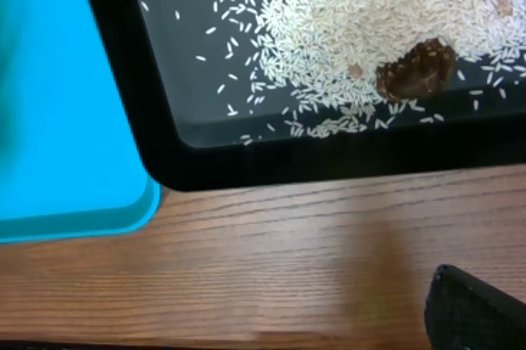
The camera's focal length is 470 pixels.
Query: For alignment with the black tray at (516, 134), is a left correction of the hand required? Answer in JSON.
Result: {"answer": false}
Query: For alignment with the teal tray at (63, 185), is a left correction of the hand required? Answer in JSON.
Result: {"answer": true}
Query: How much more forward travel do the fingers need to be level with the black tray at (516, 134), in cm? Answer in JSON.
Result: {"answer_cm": 15.9}
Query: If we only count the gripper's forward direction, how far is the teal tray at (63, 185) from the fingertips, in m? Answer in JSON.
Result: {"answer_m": 0.241}
